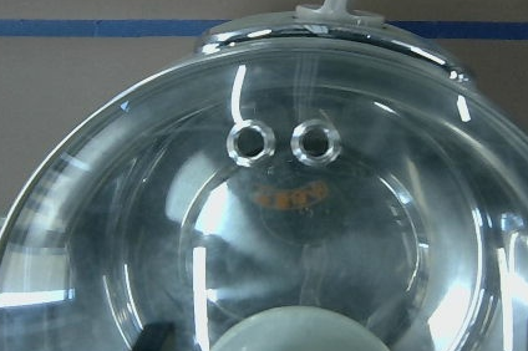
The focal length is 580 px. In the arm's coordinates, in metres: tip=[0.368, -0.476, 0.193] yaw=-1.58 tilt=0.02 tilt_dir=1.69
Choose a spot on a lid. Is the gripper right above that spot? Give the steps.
Lid: at (314, 204)
Spot straight below the gripper: (337, 231)
Gap right in the picture ≈ -0.009 m
Gap up in the picture ≈ 0.013 m
Picture right, in the arm's axes = (cos(yaw), sin(yaw)) = (cos(-1.58), sin(-1.58)) = (-0.009, -1.000)
Picture up, in the arm's axes = (-sin(yaw), cos(yaw)) = (1.000, -0.009)
Move = gap right × picture right + gap up × picture up = -0.009 × (-0.009, -1.000) + 0.013 × (1.000, -0.009) = (0.013, 0.009) m
Goal = tip + move = (0.368, -0.476) + (0.013, 0.009) = (0.381, -0.467) m
Length of the move = √(0.013² + 0.009²) = 0.016 m
Lined up (within 0.02 m)? 0.016 < 0.02, so yes
